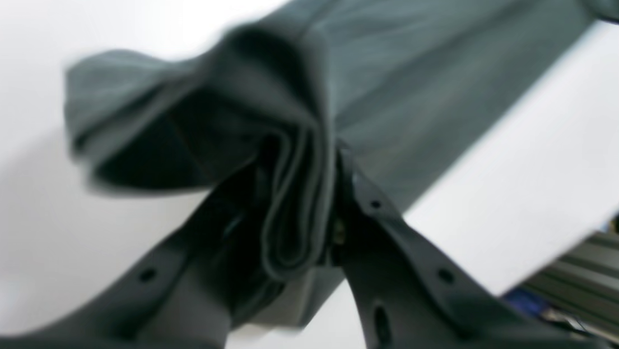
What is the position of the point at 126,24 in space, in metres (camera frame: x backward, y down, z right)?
(-0.181, -0.091, -0.111)

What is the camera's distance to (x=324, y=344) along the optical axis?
0.655 ft

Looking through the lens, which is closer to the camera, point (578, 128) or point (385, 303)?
point (385, 303)

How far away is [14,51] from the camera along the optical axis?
173 mm

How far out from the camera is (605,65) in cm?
25.4

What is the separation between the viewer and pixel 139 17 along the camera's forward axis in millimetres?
182

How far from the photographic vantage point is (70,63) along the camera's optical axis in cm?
17.6

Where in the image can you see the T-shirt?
[413,82]

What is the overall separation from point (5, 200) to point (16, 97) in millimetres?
61

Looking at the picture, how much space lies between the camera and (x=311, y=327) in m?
0.199

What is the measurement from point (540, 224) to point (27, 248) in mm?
365

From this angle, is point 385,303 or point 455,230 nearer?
point 385,303

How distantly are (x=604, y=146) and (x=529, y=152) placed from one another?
0.074 metres

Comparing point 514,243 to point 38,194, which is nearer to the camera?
point 38,194

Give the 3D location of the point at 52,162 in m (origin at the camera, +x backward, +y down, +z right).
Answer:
(-0.176, -0.007, -0.154)

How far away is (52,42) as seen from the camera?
0.575ft

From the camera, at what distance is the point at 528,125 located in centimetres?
24.4

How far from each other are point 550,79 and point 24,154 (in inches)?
14.41
